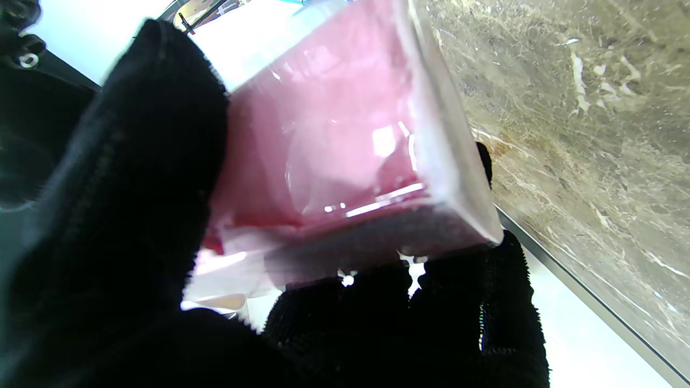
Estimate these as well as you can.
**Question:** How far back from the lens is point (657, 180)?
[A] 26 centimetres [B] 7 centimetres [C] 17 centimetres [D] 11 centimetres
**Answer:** C

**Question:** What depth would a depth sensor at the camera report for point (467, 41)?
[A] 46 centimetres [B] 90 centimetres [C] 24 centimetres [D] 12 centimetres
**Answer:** C

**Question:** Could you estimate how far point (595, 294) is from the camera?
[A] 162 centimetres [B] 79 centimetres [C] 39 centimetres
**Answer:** C

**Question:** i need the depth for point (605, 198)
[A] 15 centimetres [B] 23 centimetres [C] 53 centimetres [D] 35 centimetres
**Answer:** B

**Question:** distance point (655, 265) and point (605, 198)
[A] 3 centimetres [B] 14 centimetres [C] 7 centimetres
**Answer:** C

